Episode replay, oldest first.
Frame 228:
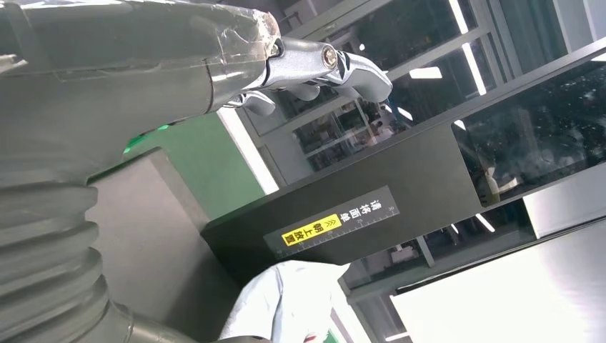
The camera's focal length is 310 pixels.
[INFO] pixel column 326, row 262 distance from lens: 471mm
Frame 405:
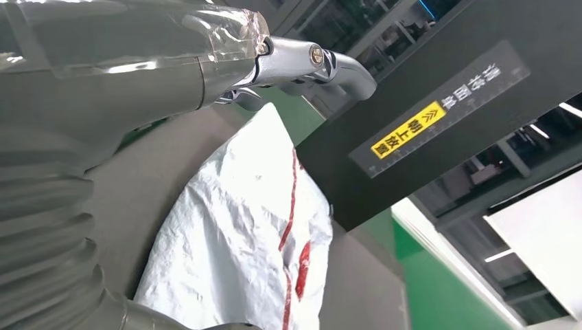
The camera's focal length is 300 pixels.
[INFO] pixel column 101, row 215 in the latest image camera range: 209mm
